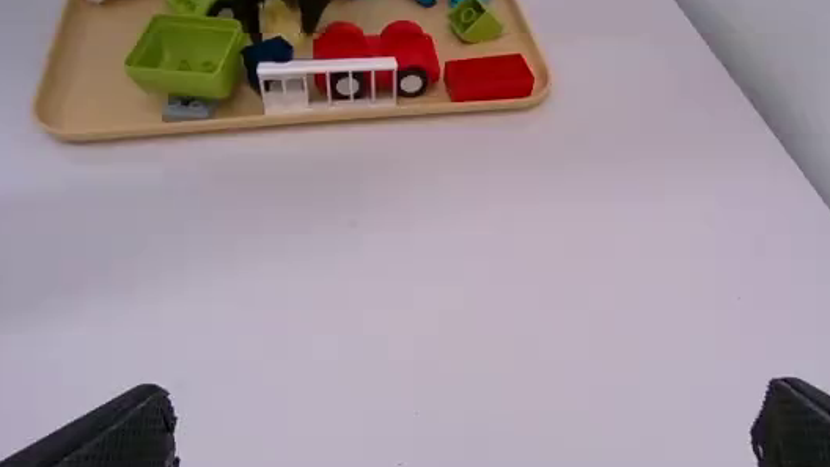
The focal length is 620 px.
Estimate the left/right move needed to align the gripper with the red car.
For the red car: 0.045 m to the left.
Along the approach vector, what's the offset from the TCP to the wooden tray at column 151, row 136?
Around 0.333 m to go.
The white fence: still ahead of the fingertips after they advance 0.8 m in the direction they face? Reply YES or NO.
NO
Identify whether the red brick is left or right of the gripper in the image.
Right, no doubt.
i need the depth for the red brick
Estimated at 0.474 m.
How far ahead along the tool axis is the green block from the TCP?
0.376 m in the pointing direction.
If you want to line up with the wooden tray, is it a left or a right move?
Pretty sure it's left.
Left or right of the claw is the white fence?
Left, judging by the image.
